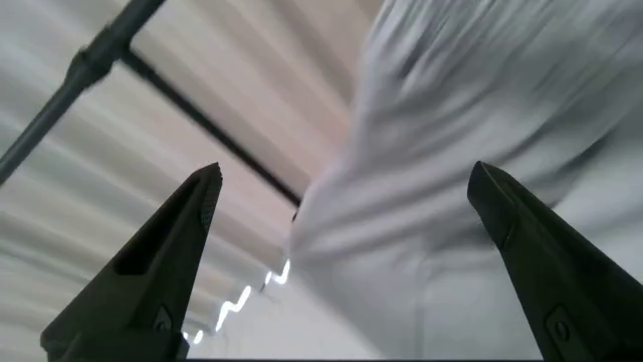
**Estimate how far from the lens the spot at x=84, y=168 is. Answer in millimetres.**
1178

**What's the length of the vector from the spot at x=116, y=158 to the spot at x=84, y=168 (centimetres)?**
11.6

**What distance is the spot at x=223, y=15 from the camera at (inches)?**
38.8

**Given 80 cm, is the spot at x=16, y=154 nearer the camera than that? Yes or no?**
yes

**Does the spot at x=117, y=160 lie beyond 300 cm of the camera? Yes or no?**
no

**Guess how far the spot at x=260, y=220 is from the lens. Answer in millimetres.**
1539

